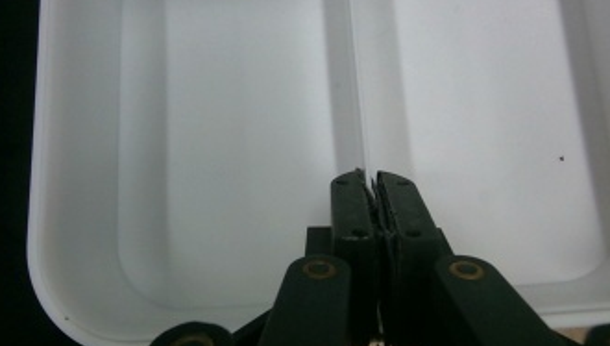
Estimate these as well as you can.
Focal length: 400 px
Farther one, the point at (518,184) or the point at (501,300)? Reply in plain English.
Answer:
Of the pair the point at (518,184) and the point at (501,300), the one farther out is the point at (518,184).
Farther one, the point at (134,86) or the point at (590,160)? Reply in plain English.
Answer:
Of the pair the point at (134,86) and the point at (590,160), the one farther out is the point at (134,86).
If you stretched a string from the point at (466,49) straight to the point at (590,160), how long would it be? Round it. Reply in plain English.
Answer:
The Euclidean distance from the point at (466,49) to the point at (590,160) measures 8 cm.
Please report the distance between the lens and the point at (363,73). Round it. Reply in plain English.
Answer:
From where the picture was taken, the point at (363,73) is about 19 cm away.
Guess how far the point at (466,49) is from the lens. Round it. Reply in plain English.
Answer:
The z-distance from the camera to the point at (466,49) is 19 cm.
How much distance separates the camera from the point at (109,200)? Round it. Reply in plain English.
Answer:
The distance between the lens and the point at (109,200) is 19 cm.
what is distance between the point at (134,86) and the point at (363,73)
Round it. Reply in plain English.
Answer:
distance from the point at (134,86) to the point at (363,73) is roughly 11 cm
